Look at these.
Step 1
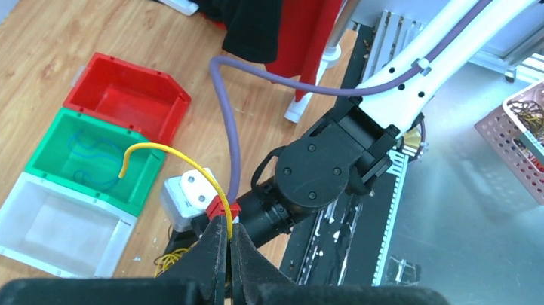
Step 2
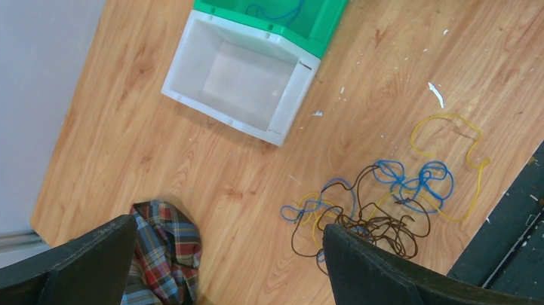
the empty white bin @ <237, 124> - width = 119 millimeters
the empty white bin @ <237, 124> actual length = 185 millimeters
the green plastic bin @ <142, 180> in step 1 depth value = 536 millimeters
